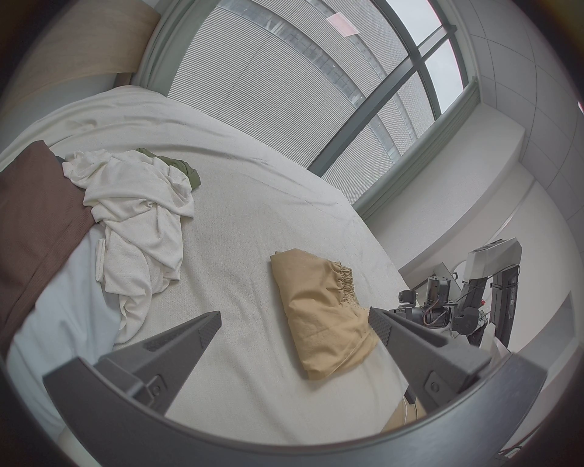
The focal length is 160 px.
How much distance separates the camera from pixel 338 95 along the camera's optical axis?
3.220ft

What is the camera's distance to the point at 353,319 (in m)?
0.27

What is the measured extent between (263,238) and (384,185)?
1.78 metres

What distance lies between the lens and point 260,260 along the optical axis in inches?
12.02

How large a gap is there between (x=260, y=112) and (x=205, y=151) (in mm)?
794

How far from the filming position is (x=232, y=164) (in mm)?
484

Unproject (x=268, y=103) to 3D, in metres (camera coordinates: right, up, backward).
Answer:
(-0.164, 0.922, -0.910)

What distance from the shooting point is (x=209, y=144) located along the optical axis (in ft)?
1.56

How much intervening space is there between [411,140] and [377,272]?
1.67 m

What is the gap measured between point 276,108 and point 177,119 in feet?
2.48

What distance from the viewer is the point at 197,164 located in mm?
364

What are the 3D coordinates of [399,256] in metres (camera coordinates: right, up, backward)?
(1.310, -0.270, -1.672)

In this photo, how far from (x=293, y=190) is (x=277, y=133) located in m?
0.74

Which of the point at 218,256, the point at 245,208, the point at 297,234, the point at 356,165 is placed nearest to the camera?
the point at 218,256

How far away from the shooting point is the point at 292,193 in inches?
24.67

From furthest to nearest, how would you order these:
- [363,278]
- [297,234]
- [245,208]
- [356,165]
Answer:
[356,165], [363,278], [297,234], [245,208]

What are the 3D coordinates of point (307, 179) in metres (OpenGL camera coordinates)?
(0.100, 0.351, -0.982)

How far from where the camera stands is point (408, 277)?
1.97 m

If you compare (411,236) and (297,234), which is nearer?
(297,234)

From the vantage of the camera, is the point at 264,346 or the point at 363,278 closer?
the point at 264,346

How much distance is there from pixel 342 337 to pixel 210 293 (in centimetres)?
21.7

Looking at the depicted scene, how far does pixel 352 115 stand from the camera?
1.14 metres

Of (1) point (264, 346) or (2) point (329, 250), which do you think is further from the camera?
(2) point (329, 250)
